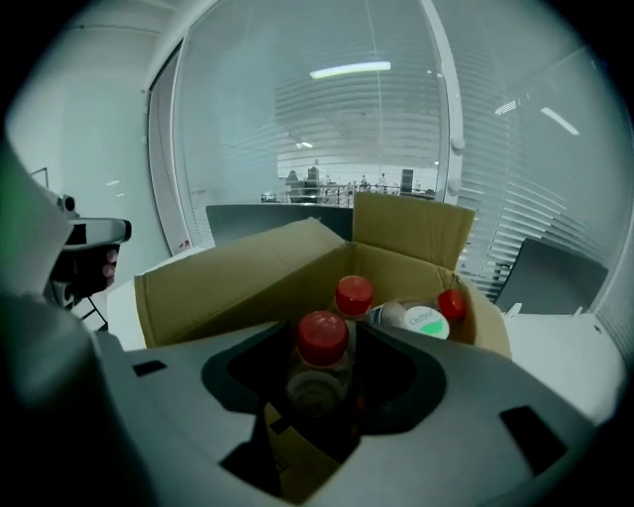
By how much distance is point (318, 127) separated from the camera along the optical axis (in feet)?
1.16

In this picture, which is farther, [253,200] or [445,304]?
[253,200]

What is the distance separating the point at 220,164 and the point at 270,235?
599 mm

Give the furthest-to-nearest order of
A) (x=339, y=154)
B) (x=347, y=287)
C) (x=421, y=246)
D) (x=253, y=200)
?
(x=253, y=200) → (x=339, y=154) → (x=421, y=246) → (x=347, y=287)

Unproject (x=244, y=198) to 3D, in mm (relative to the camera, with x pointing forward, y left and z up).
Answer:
(566, 311, 215)

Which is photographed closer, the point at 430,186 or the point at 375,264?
the point at 375,264

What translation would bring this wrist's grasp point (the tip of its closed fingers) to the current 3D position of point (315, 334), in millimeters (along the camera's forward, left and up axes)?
(-22, -5, 1)

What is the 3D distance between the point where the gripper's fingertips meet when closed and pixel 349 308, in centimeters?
3.4

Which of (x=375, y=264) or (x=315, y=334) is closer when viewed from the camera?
(x=315, y=334)

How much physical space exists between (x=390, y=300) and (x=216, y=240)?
74.6 centimetres

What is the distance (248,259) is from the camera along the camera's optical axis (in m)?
0.17

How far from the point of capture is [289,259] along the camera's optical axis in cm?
19.5

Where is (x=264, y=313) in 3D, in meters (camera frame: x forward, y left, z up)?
(0.154, 0.061, -0.071)

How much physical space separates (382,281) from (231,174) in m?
0.68

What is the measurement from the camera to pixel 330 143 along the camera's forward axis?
0.36 meters

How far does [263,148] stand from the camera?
44.5 centimetres

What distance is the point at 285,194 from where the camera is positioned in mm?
490

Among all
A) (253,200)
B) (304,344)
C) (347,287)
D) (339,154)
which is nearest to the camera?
(304,344)

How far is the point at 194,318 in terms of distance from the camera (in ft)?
0.34

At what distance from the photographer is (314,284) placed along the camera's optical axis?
0.704ft

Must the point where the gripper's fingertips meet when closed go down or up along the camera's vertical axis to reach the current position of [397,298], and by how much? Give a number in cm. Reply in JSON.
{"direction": "down", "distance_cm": 3.4}

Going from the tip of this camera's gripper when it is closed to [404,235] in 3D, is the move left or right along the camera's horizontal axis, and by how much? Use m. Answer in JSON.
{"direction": "right", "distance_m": 0.133}

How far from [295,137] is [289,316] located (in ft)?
1.57

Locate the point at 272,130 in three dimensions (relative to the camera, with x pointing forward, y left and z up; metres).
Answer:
(0.404, 0.152, 0.396)

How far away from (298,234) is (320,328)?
0.589 ft

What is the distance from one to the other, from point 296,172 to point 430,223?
1.333 ft

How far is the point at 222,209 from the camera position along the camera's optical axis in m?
0.53
